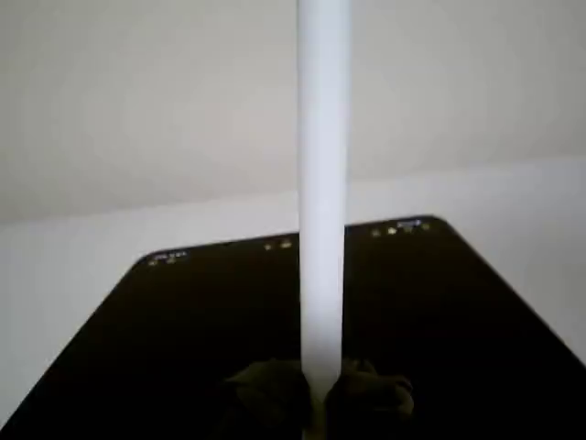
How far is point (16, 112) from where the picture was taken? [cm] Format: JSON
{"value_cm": 34.5}
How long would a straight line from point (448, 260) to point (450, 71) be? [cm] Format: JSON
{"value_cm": 21.5}
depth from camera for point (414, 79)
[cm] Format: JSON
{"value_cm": 29.7}
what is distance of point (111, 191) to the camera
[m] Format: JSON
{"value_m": 0.377}
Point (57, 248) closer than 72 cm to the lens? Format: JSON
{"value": true}
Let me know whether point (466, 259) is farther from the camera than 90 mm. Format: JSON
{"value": true}
